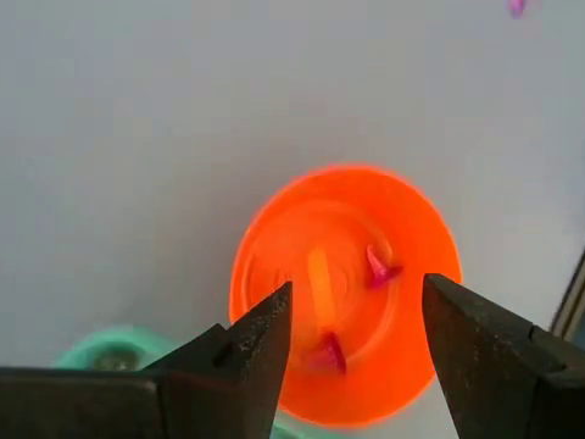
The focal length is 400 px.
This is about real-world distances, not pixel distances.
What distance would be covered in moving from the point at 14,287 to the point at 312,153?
0.154 meters

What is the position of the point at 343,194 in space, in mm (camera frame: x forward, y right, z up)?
(204, 26, 13)

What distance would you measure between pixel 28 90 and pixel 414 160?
20.4 centimetres

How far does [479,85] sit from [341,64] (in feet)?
0.343

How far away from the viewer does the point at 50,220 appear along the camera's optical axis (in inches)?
7.05

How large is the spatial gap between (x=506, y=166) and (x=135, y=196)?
0.239 meters

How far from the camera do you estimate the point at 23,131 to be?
17.7cm

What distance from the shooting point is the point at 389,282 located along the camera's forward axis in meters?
0.226

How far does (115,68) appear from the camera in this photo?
189mm

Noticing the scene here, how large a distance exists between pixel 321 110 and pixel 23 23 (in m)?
0.143

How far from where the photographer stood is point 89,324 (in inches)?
7.19

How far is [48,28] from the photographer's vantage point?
7.12 inches

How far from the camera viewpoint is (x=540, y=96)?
28.2cm

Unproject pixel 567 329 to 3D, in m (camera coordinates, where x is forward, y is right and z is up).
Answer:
(0.285, 0.208, -0.084)

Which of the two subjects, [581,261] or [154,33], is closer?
[154,33]

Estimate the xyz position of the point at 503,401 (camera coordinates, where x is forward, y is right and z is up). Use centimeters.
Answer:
(6.6, 3.7, -3.1)

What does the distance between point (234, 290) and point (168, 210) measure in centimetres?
5.7

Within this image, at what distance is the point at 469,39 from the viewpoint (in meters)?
0.261

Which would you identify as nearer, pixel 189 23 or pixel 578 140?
pixel 189 23

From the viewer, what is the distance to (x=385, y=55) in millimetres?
239

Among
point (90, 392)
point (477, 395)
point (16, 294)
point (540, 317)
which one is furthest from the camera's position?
point (540, 317)

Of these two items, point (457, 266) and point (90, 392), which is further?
point (457, 266)

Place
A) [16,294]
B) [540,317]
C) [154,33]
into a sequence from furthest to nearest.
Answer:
[540,317] → [154,33] → [16,294]
